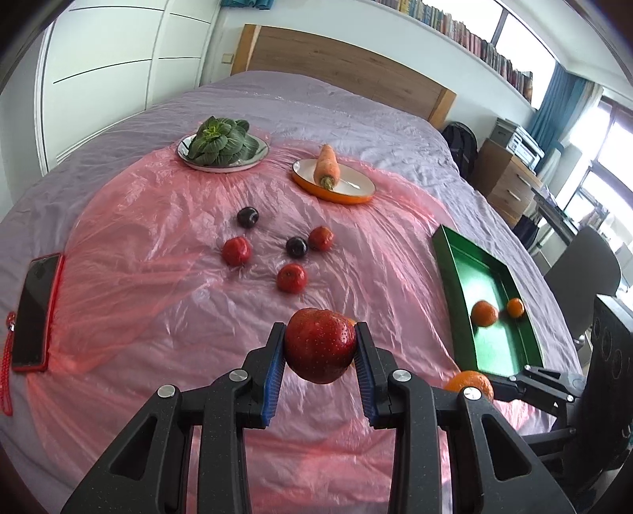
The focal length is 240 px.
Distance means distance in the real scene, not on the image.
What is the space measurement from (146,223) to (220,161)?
7.52 inches

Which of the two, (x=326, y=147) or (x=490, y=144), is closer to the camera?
(x=326, y=147)

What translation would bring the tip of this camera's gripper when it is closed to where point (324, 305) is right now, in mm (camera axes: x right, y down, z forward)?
(7, 6, 125)

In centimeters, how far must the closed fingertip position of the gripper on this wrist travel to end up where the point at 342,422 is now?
10.8

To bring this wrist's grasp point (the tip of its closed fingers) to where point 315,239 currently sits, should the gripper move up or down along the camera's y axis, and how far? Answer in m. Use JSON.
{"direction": "up", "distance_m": 0.069}

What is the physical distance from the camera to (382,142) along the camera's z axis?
2.834 ft

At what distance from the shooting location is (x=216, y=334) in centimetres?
19.5

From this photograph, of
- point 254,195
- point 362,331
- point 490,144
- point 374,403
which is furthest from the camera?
point 490,144

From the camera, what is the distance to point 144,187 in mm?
267

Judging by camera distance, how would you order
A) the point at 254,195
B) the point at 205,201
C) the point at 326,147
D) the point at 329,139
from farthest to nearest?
1. the point at 329,139
2. the point at 326,147
3. the point at 254,195
4. the point at 205,201

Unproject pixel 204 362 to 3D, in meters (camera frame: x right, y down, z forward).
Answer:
(-0.094, 0.079, 0.175)

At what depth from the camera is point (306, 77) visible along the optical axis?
43.57 inches

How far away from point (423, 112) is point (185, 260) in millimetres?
1816

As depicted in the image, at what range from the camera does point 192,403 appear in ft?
0.209

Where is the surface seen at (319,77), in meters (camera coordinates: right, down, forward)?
(0.013, -1.269, 1.264)

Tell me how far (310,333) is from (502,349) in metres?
0.378

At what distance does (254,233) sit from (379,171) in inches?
13.99

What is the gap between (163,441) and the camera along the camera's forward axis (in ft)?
0.140

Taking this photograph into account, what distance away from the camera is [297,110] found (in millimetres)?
847

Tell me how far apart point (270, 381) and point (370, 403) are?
36mm

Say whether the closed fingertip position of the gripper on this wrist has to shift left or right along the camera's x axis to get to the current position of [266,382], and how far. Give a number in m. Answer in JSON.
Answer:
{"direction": "left", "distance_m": 0.017}

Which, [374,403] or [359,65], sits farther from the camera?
[359,65]

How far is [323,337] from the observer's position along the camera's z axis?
9.5 cm

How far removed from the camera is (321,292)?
26.5cm

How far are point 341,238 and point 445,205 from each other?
475 mm

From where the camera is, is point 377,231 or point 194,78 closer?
point 377,231

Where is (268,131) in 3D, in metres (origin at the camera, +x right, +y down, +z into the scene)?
(-0.129, -0.355, 0.556)
